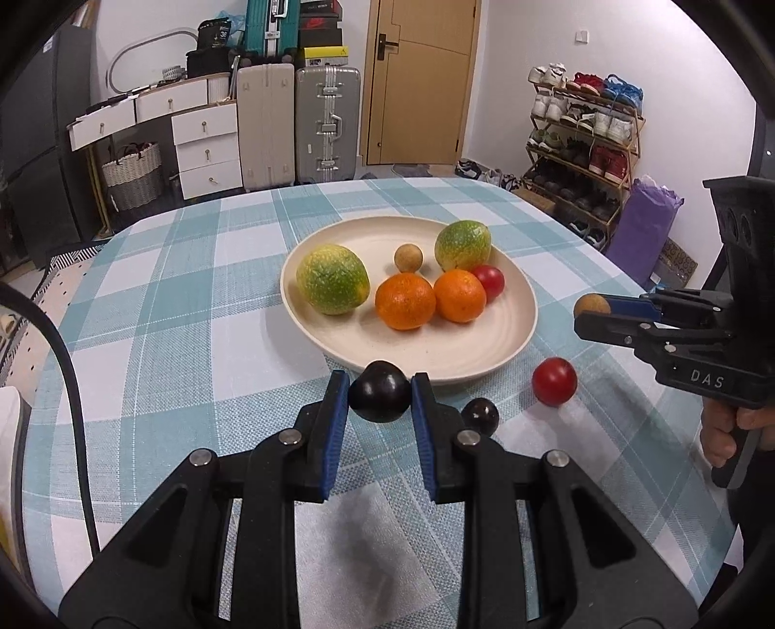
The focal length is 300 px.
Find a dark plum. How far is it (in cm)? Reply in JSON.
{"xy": [380, 393], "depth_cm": 11.2}
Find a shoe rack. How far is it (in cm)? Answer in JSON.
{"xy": [581, 155], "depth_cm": 147.9}
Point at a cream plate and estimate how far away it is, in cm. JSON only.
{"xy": [514, 339], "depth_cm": 24.2}
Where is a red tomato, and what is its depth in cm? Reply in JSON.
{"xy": [555, 381], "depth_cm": 19.2}
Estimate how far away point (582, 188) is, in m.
1.640
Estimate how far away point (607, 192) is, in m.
1.502
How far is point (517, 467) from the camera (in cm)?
6.4
